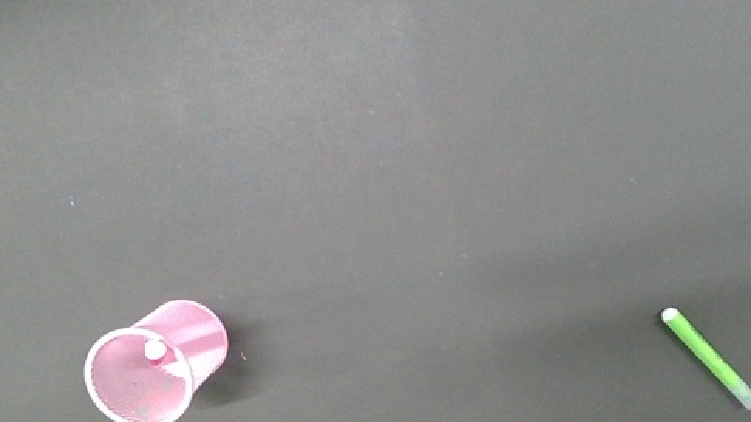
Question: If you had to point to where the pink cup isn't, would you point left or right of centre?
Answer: right

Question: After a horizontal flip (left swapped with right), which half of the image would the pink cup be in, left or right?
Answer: right

